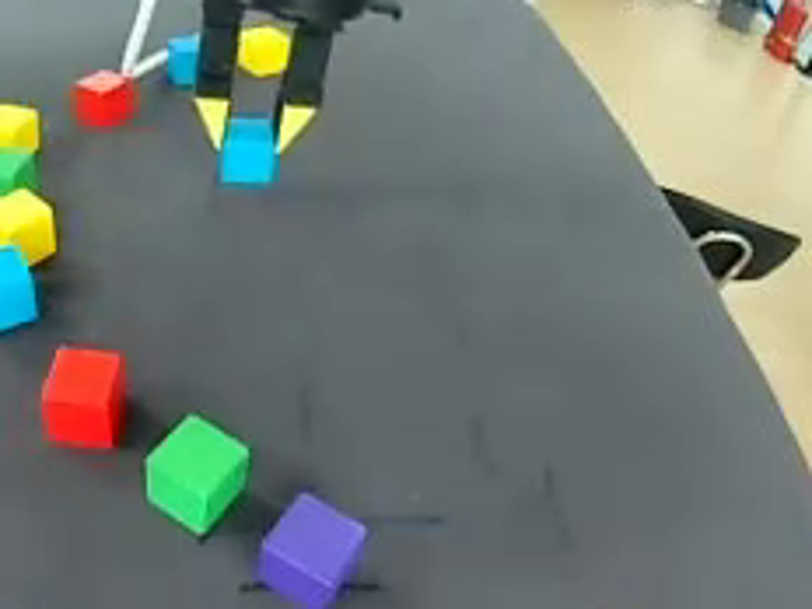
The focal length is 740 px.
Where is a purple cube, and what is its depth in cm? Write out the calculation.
Position in the image: (306, 551)
Edge pixels: (285, 595), (337, 508)
Apparent size = √((337 - 285)² + (595 - 508)²) = 101 px
Physical size ≈ 3.9 cm
Depth = focal length × physical size / apparent size = 740 × 3.9 / 101 = 28.6 cm
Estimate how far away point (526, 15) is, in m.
0.777
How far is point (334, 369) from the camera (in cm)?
36.3
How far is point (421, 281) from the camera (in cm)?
41.7
